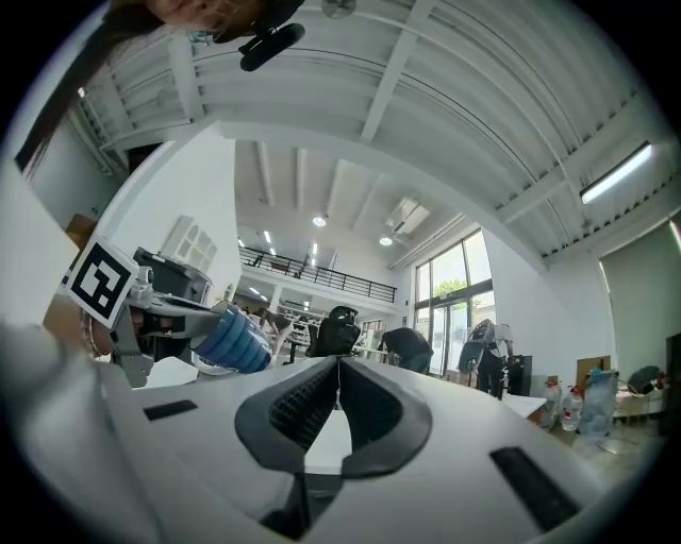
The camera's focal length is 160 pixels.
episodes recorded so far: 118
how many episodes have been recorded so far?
118 episodes have been recorded so far.
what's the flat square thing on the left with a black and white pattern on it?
a printed fiducial marker
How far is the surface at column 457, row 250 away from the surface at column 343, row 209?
4.77 m
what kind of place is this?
a large indoor workshop or lab-like space
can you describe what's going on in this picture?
it's a fisheye view from a gripper, with its dark ridged fingers in the middle pointing into a big white room. there's a blue ribbed container and a patterned marker on the left, some clear plastic bottles on the right, and tall windows and a railed upper level in the back. part of a person's face shows at the top edge.
